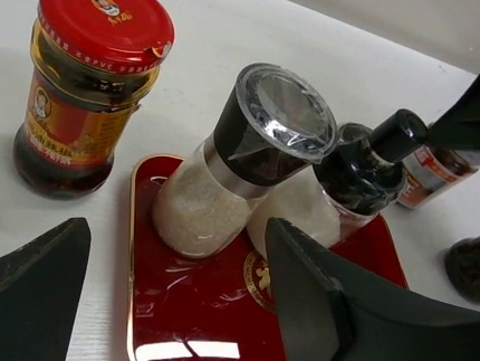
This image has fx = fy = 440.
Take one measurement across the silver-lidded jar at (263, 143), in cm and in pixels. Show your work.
Real size ≈ 13.8 cm
Edges: (187, 256), (305, 82)
Size in pixels = √((305 - 187)² + (256 - 82)²) = 210 px
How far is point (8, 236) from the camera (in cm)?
26.7
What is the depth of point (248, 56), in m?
0.485
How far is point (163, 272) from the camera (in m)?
0.293
